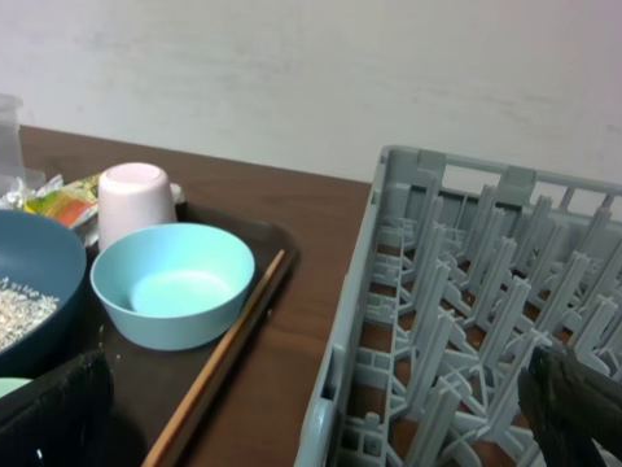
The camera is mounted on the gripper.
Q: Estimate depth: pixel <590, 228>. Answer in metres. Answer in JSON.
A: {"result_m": 0.42}
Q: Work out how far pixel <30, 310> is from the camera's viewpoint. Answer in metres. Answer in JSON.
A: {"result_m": 0.32}
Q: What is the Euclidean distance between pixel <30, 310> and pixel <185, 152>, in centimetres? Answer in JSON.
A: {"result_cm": 38}
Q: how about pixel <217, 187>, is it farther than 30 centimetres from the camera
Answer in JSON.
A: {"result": true}
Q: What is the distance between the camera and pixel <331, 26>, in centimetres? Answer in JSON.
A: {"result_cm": 53}
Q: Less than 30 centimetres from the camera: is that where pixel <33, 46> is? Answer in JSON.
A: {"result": false}
